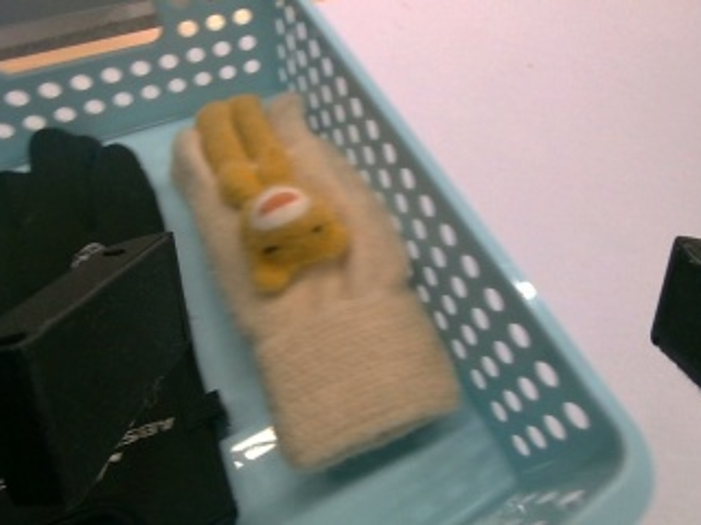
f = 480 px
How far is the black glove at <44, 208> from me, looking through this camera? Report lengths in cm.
About 21.2 centimetres from the camera.
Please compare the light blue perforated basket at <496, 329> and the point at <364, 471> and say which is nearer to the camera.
Pretty sure it's the light blue perforated basket at <496, 329>.
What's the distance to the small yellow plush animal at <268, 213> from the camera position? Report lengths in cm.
Approximately 18.4 centimetres.
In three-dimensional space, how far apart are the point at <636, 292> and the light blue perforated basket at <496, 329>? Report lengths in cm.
About 13.1 centimetres, straight-line.
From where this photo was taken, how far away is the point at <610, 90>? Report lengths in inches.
Its depth is about 13.1 inches.
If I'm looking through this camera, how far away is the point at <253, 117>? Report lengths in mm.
Its depth is about 245 millimetres.
